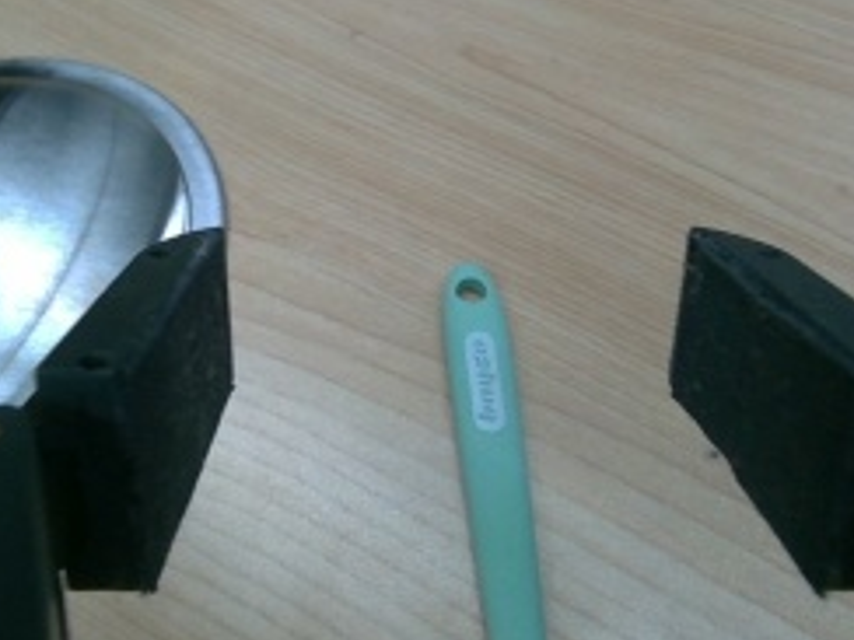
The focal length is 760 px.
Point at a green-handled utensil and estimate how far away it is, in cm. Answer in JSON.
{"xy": [491, 456], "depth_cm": 16.4}
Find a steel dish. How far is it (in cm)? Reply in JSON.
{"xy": [54, 162], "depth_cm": 21.9}
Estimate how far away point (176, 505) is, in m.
0.078
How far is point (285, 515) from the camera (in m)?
0.164
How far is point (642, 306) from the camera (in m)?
0.192
